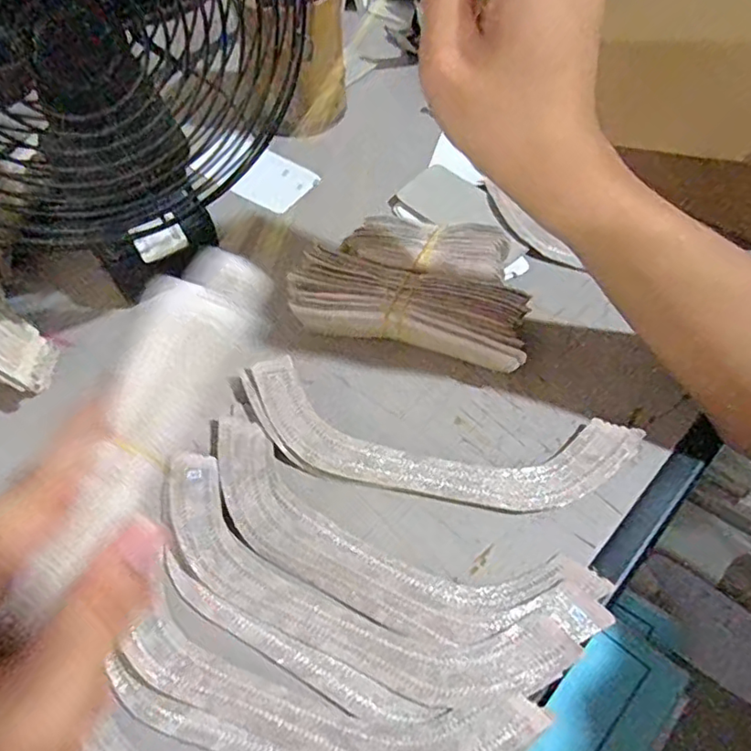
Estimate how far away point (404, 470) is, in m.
0.33
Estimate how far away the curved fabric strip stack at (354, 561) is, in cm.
30.4
